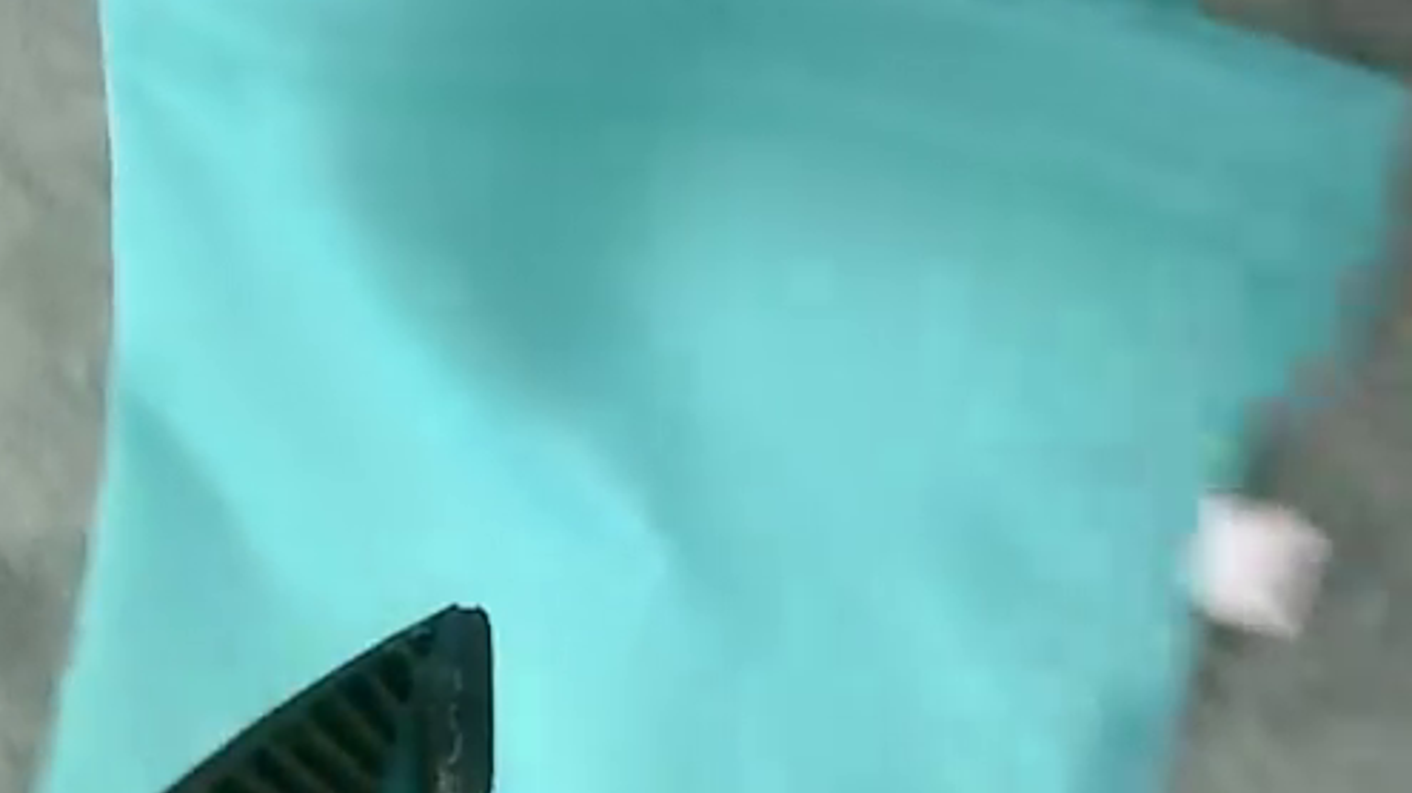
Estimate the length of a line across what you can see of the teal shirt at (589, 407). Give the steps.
True size: about 17.1 cm
Opposite edges: (116, 307), (1318, 563)
Size in the image = sqrt((1318 - 116)^2 + (563 - 307)^2) = 1229 px
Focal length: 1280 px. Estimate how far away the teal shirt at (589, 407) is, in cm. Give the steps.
Distance = focal length * true size / size in the image = 1280 * 17.1 / 1229 = 17.8 cm
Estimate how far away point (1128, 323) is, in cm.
16.5
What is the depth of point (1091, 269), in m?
0.164
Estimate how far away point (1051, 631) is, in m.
0.177
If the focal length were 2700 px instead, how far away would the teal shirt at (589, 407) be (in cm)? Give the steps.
Distance = focal length * true size / size in the image = 2700 * 17.1 / 1229 = 37.6 cm
